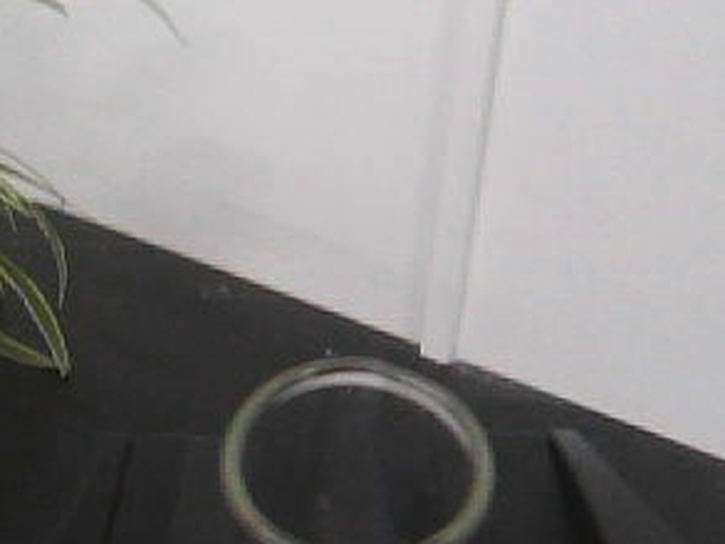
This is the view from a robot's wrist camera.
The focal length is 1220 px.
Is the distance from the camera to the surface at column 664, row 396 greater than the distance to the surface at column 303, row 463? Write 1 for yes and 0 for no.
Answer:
1
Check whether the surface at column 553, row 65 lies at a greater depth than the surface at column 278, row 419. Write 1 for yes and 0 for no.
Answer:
1
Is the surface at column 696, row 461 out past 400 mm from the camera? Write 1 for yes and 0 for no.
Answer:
1
